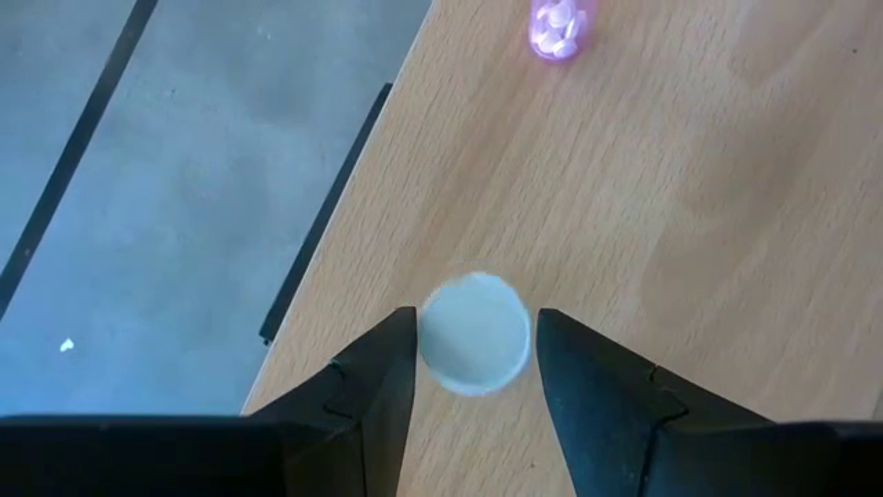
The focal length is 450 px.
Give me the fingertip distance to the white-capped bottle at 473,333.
The fingertips are 0.4 inches from the white-capped bottle at 473,333.
